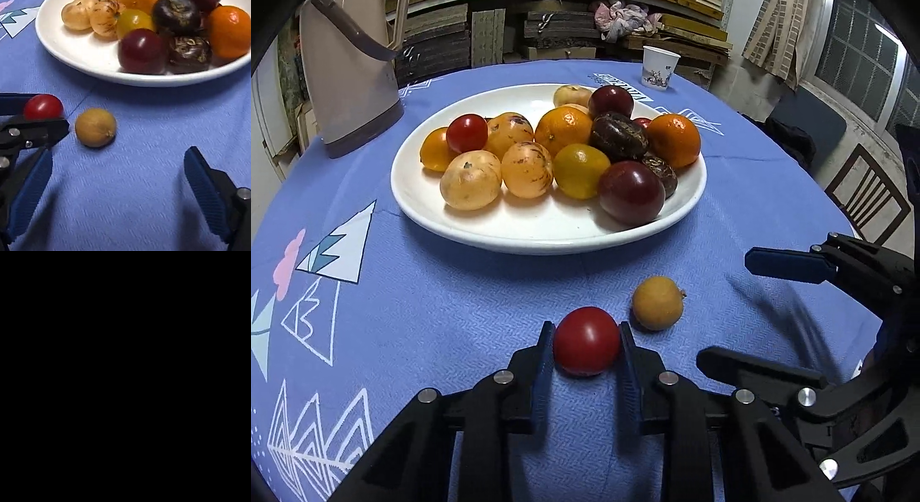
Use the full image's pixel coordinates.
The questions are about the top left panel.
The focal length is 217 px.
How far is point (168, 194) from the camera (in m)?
0.13
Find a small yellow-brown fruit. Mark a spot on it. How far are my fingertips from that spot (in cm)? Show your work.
Where the fingertips would meet: at (119, 155), depth ≈ 12.9 cm
Small yellow-brown fruit: at (94, 127), depth ≈ 14.2 cm
Forward = object depth − fingertip depth = 14.2 − 12.9 = 1.3 cm
Right of the fingertips ≈ -1.6 cm
Down from the fingertips ≈ -1.5 cm
Straight-line distance = √(forward² + right² + down²) = √(1.3² + (-1.6)² + (-1.5)²) = 2.5 cm
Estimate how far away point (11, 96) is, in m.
0.15
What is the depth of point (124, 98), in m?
0.18
